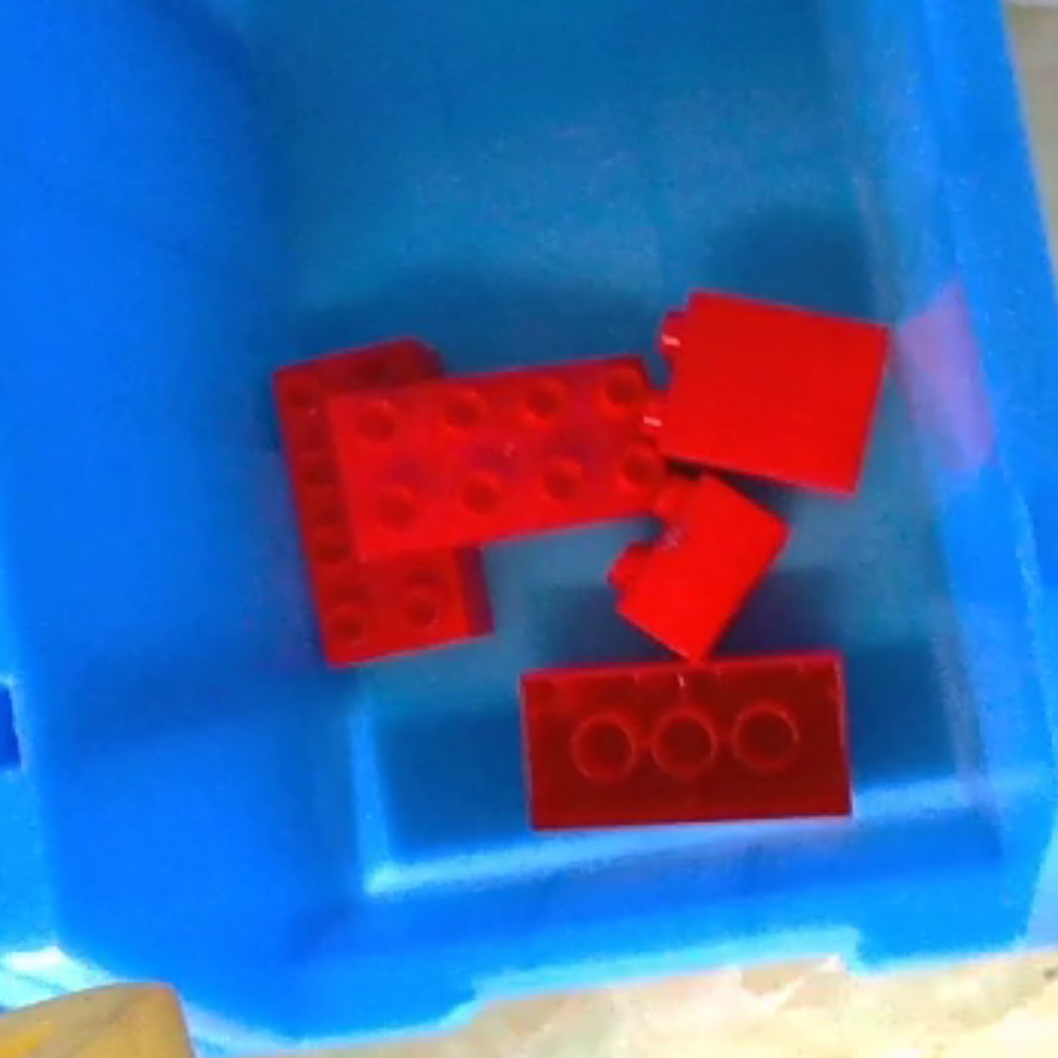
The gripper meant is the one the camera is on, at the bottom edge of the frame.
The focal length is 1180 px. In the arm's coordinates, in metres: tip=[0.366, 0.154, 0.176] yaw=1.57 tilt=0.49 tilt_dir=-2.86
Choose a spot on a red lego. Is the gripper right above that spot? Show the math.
Red lego: at (720, 739)
Going straight down, the gripper lands at: (796, 778)
Offset right in the image ≈ -0.014 m
Offset up in the image ≈ 0.007 m
Image right, in the arm's axes = (cos(yaw), sin(yaw)) = (cos(1.57), sin(1.57)) = (0.001, 1.000)
Image up, in the arm's axes = (-sin(yaw), cos(yaw)) = (-1.000, 0.001)
Move = offset right × image right + offset up × image up = -0.014 × (0.001, 1.000) + 0.007 × (-1.000, 0.001) = (-0.007, -0.014) m
New position = tip + move = (0.366, 0.154) + (-0.007, -0.014) = (0.359, 0.140) m
Length of the move = √((-0.007)² + (-0.014)²) = 0.016 m
Lined up (within 0.02 m)? 0.016 < 0.02, so yes
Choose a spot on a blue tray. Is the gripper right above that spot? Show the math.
Blue tray: at (176, 119)
Going straight down, the gripper lands at: (796, 778)
Offset right in the image ≈ -0.114 m
Offset up in the image ≈ 0.131 m
Image right, in the arm's axes = (cos(yaw), sin(yaw)) = (cos(1.57), sin(1.57)) = (0.001, 1.000)
Image up, in the arm's axes = (-sin(yaw), cos(yaw)) = (-1.000, 0.001)
Move = offset right × image right + offset up × image up = -0.114 × (0.001, 1.000) + 0.131 × (-1.000, 0.001) = (-0.131, -0.114) m
New position = tip + move = (0.366, 0.154) + (-0.131, -0.114) = (0.235, 0.040) m
Length of the move = √((-0.131)² + (-0.114)²) = 0.174 m
Lined up (within 0.02 m)? 0.174 ≥ 0.02, so no
